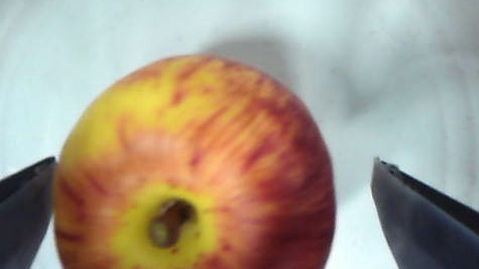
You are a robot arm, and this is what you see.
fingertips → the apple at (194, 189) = 1.6 in
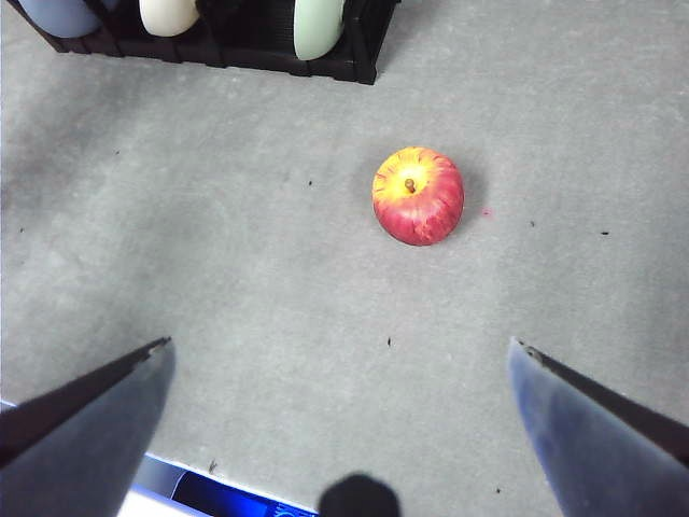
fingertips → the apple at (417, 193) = 9.3 in
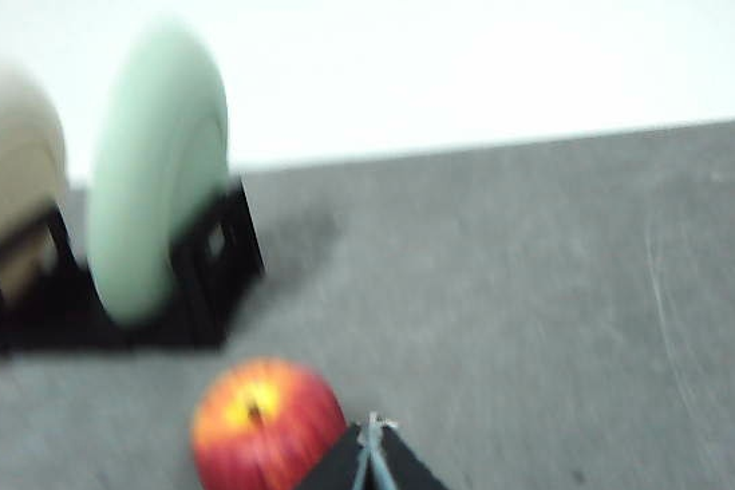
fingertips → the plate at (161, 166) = 10.8 in
